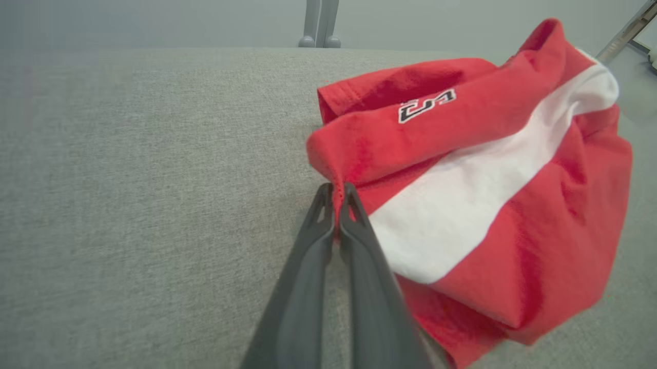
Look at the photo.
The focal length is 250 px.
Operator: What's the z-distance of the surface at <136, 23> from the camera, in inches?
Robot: Roughly 17.7 in
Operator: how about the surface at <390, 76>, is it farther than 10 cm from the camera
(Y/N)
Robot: Y
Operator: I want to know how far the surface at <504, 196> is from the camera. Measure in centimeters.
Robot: Roughly 11.6 cm
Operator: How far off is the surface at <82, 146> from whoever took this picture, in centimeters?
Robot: Roughly 15.1 cm
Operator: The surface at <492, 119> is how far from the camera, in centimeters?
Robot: Roughly 11.2 cm
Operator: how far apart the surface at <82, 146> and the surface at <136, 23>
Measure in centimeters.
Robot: Roughly 44.8 cm
